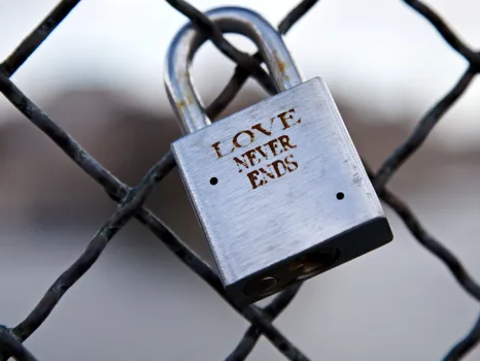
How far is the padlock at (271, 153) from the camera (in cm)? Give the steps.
Opposite edges: (208, 10), (323, 273)
Real span ≈ 6.3 cm
Span in pixels = √((323 - 208)² + (273 - 10)²) = 287 px
Focal length ≈ 1060 px
Distance from the camera = focal length · real span / span in pixels = 1060 · 6.3 / 287 = 23.3 cm
